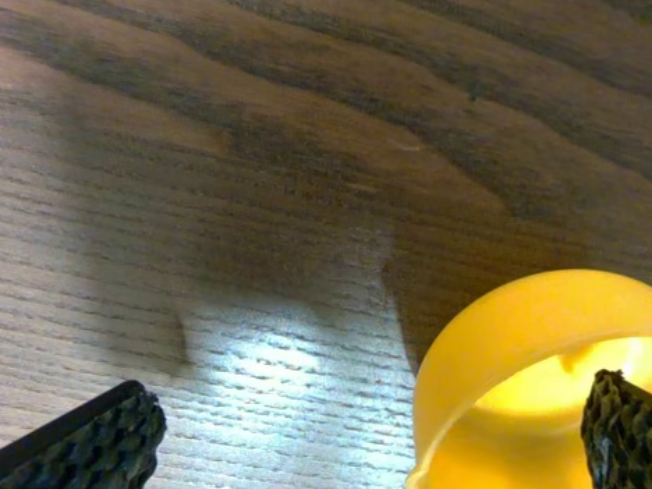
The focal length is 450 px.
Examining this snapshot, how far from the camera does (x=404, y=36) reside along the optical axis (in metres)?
0.09

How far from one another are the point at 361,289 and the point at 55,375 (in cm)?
7.5

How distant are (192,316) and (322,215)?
0.126 ft

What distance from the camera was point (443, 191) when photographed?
0.10 m

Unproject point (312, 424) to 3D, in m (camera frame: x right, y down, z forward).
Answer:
(-0.003, 0.045, 0.114)

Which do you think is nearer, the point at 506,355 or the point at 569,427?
the point at 506,355

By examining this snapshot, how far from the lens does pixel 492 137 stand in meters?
0.09

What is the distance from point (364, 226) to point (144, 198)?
0.152 ft

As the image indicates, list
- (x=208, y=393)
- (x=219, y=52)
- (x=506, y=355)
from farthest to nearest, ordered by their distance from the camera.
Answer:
(x=208, y=393) → (x=219, y=52) → (x=506, y=355)

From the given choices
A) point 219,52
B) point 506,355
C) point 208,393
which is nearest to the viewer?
point 506,355

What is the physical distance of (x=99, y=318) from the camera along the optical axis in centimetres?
10.8

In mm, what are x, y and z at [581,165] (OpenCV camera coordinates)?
(55, -17, 93)

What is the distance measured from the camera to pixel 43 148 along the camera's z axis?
0.10 metres

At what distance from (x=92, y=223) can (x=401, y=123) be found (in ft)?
0.23

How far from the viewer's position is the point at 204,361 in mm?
110

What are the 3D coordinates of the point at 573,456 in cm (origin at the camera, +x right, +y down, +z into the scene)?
(6.0, 5.2, 10.3)

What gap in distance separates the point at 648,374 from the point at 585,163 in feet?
0.16

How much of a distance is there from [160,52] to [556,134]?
0.08 meters

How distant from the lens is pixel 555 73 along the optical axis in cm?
8.8

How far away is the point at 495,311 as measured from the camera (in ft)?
0.26

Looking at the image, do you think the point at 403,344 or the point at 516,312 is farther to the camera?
the point at 403,344

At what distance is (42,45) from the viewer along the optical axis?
91 millimetres
